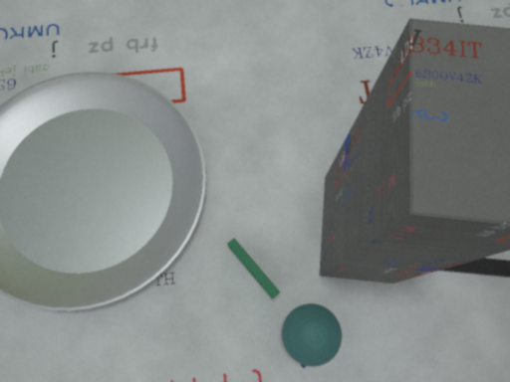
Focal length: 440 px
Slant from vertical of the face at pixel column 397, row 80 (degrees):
0
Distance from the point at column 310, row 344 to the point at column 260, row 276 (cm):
6.3
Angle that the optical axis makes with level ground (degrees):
73
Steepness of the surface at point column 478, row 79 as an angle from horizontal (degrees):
0
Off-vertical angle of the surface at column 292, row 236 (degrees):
90
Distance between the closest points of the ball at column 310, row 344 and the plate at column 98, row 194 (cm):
9.2
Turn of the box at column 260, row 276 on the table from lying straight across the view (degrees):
50
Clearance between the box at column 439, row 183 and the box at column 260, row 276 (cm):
3.5
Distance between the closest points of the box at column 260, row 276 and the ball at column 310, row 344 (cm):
1.6
